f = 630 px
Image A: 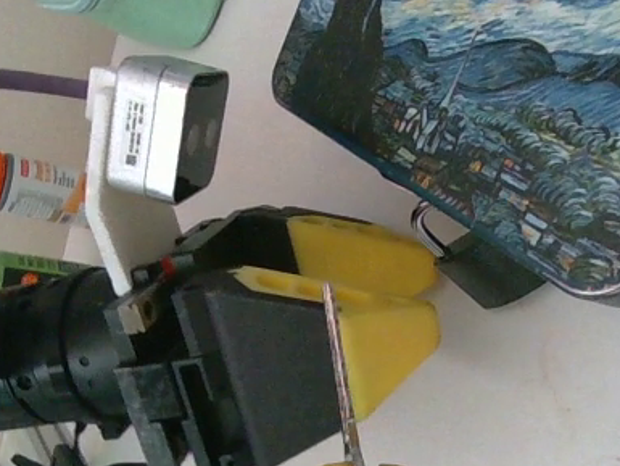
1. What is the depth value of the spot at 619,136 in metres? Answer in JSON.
{"result_m": 0.130}
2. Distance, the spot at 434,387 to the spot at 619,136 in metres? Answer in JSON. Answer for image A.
{"result_m": 0.149}
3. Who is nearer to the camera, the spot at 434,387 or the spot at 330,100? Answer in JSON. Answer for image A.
{"result": "spot at 330,100"}
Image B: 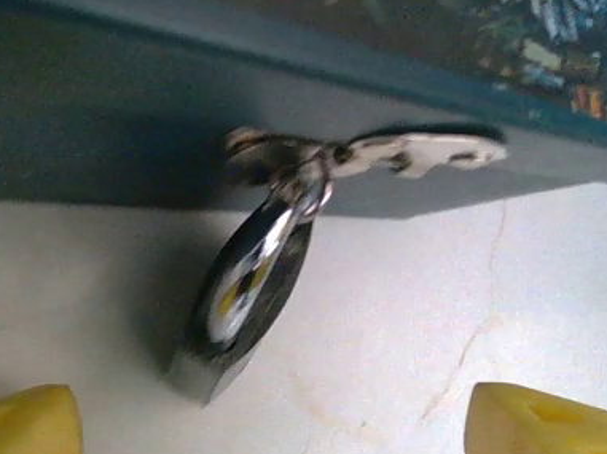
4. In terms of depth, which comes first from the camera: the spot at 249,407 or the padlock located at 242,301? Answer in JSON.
{"result": "padlock located at 242,301"}
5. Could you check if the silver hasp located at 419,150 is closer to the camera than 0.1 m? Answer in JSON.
{"result": true}
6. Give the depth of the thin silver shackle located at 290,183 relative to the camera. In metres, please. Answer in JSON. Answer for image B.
{"result_m": 0.083}
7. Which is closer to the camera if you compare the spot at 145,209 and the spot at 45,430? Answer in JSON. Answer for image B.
{"result": "spot at 45,430"}
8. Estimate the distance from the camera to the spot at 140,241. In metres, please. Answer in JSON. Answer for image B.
{"result_m": 0.116}
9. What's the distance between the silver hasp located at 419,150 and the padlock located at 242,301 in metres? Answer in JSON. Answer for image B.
{"result_m": 0.031}
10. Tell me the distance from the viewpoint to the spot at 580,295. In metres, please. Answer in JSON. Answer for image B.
{"result_m": 0.233}
